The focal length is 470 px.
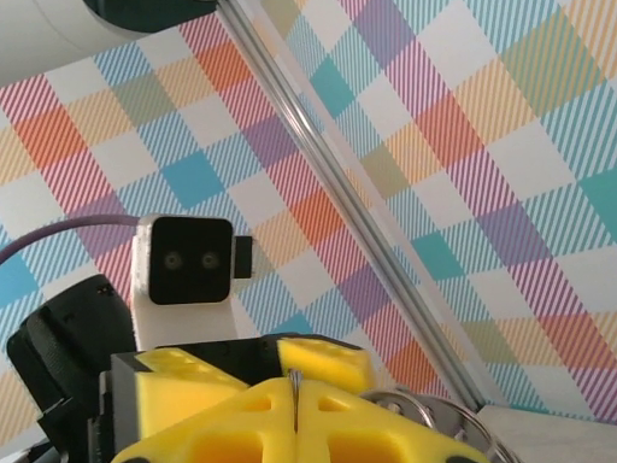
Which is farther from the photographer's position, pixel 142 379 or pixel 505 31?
pixel 505 31

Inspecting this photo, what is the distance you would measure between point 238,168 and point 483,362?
22.81 inches

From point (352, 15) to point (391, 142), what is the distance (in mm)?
209

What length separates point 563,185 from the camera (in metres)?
0.583

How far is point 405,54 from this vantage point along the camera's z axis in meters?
0.678

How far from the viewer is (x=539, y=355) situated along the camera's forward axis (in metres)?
0.757

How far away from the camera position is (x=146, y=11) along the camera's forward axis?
2776 millimetres

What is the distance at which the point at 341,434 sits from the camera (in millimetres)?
71

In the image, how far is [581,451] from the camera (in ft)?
2.182

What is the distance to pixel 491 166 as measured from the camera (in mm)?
656

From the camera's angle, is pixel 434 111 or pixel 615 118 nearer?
pixel 615 118

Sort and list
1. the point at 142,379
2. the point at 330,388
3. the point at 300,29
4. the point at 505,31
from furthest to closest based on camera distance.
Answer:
the point at 300,29 > the point at 505,31 > the point at 142,379 > the point at 330,388

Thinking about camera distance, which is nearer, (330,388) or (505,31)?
(330,388)

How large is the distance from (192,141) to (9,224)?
333mm

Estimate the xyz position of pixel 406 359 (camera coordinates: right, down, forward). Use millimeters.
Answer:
(190, 250, 932)

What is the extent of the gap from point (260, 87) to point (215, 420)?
0.932m

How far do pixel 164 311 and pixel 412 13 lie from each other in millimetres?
568

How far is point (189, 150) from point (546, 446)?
752 mm

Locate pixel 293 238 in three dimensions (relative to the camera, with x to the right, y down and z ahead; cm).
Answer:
(-2.9, 1.2, 89.9)

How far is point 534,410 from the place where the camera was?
0.827 m

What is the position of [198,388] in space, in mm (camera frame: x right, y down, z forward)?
(-32, 46, 137)

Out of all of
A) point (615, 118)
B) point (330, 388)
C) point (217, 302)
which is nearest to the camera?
point (330, 388)

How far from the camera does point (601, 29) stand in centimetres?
47.2
